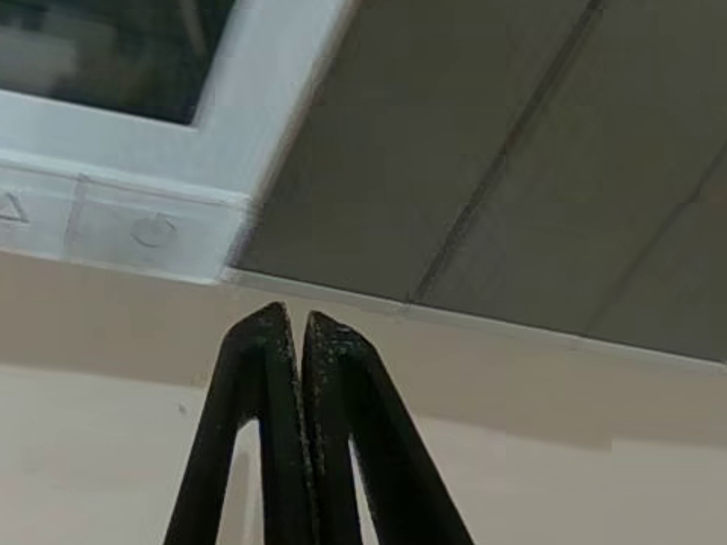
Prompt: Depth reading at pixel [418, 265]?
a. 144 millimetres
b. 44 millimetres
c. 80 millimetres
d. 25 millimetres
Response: a

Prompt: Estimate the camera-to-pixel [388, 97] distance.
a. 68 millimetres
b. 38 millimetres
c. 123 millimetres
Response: c

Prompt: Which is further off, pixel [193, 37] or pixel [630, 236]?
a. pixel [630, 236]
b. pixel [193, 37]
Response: a

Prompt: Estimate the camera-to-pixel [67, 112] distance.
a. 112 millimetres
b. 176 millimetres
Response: a

